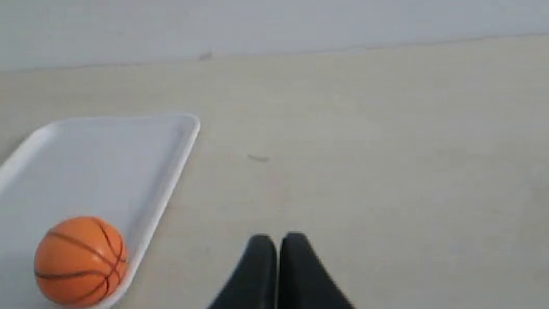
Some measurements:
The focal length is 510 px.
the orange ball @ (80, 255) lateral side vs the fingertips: left
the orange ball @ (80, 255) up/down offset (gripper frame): down by 12.2 centimeters
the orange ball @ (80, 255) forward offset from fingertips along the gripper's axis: 19.3 centimeters
